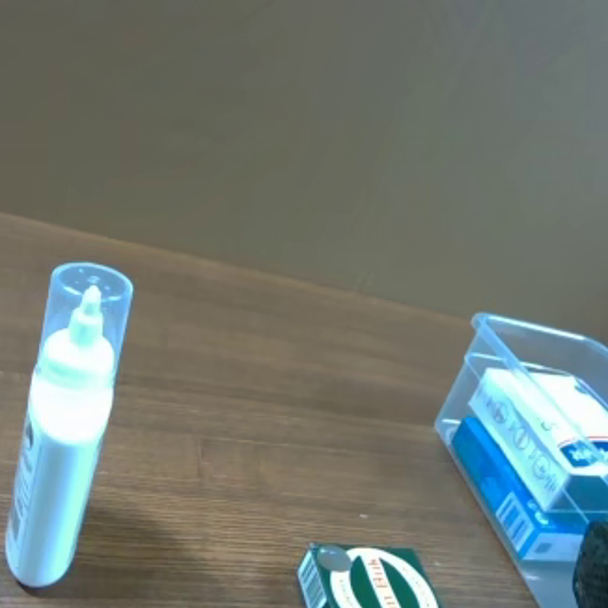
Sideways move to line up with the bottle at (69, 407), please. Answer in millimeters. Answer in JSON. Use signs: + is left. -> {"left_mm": 79}
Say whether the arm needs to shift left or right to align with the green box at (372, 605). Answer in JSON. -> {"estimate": "right"}
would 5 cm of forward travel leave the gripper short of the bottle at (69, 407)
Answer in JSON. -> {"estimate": true}
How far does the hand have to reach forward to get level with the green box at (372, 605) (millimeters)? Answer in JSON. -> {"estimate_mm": 127}
